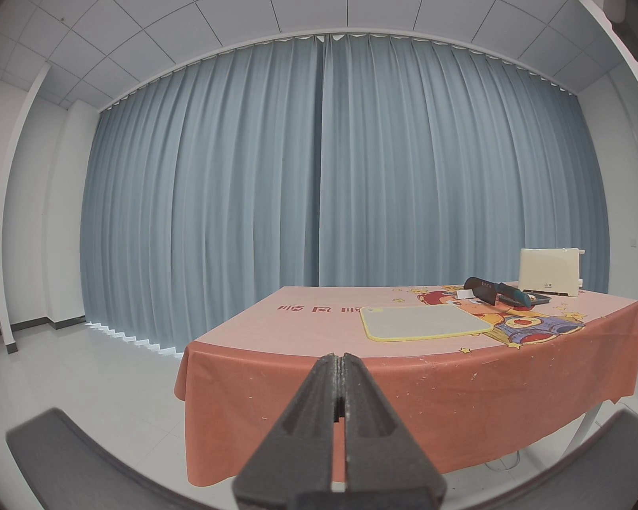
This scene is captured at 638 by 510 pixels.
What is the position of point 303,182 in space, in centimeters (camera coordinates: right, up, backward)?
(-10.5, 47.7, -133.0)

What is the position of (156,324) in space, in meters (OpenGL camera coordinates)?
(-1.409, -0.600, -1.489)

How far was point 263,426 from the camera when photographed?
0.263 metres

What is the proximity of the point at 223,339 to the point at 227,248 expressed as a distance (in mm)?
1221

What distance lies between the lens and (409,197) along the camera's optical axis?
1.270 m

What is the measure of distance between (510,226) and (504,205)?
0.165m

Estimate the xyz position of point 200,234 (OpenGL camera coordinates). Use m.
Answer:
(-0.901, 0.151, -1.463)

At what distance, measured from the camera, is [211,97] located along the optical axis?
1454 millimetres

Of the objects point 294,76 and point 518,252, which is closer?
point 518,252

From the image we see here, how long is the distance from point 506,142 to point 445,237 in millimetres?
1026

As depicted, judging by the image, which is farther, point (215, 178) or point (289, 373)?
point (215, 178)

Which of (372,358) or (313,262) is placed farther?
(313,262)

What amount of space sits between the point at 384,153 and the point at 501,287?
3.825 ft

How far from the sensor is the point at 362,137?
1294 mm

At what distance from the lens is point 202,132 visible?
145.6 cm

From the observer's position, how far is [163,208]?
1.497 metres

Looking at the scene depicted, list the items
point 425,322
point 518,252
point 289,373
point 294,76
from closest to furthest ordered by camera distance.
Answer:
point 289,373
point 425,322
point 518,252
point 294,76

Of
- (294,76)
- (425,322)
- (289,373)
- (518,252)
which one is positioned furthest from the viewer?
(294,76)

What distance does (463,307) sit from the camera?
0.470m

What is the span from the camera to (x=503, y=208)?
1.186 m

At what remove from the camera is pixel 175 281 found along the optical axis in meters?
1.497

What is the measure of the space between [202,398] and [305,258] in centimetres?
108.5

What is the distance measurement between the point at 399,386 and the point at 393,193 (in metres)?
1.256
